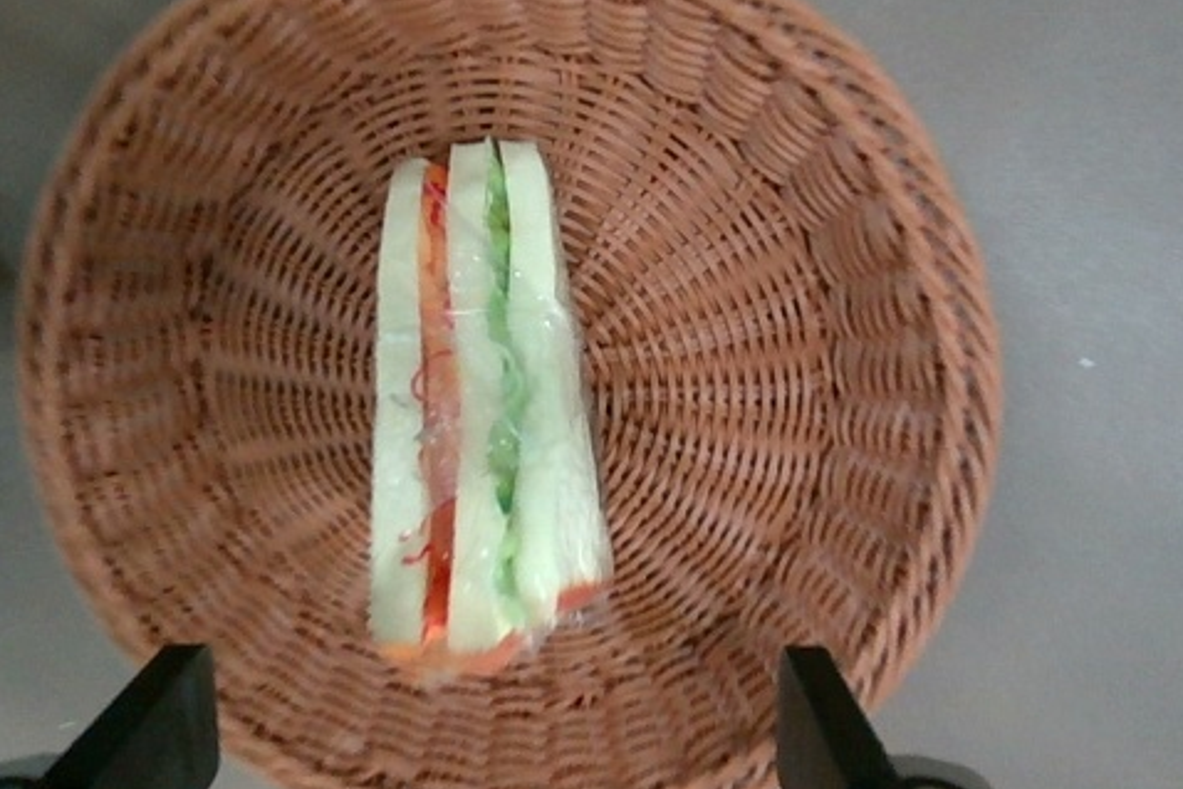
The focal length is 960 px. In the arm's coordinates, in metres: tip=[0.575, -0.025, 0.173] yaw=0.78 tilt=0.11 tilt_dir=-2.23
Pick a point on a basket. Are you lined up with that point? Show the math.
Basket: at (817, 342)
Spot straight below the gripper: (553, 524)
Offset right in the image ≈ 0.074 m
Offset up in the image ≈ 0.029 m
Image right, in the arm's axes = (cos(yaw), sin(yaw)) = (cos(0.78), sin(0.78)) = (0.711, 0.703)
Image up, in the arm's axes = (-sin(yaw), cos(yaw)) = (-0.703, 0.711)
Move = offset right * image right + offset up * image up = 0.074 * (0.711, 0.703) + 0.029 * (-0.703, 0.711) = (0.032, 0.073) m
Goal = tip + move = (0.575, -0.025) + (0.032, 0.073) = (0.607, 0.048) m
Length of the move = sqrt(0.032^2 + 0.073^2) = 0.080 m
Lined up (within 0.02 m)? 0.080 >= 0.02, so no
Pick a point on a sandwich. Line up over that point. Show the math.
Sandwich: at (478, 416)
Spot straight below the gripper: (553, 524)
Offset right in the image ≈ -0.020 m
Offset up in the image ≈ 0.023 m
Image right, in the arm's axes = (cos(yaw), sin(yaw)) = (cos(0.78), sin(0.78)) = (0.711, 0.703)
Image up, in the arm's axes = (-sin(yaw), cos(yaw)) = (-0.703, 0.711)
Move = offset right * image right + offset up * image up = -0.020 * (0.711, 0.703) + 0.023 * (-0.703, 0.711) = (-0.030, 0.002) m
Goal = tip + move = (0.575, -0.025) + (-0.030, 0.002) = (0.545, -0.023) m
Length of the move = sqrt((-0.030)^2 + 0.002^2) = 0.030 m
Already lined up (within 0.02 m)? 0.030 >= 0.02, so no
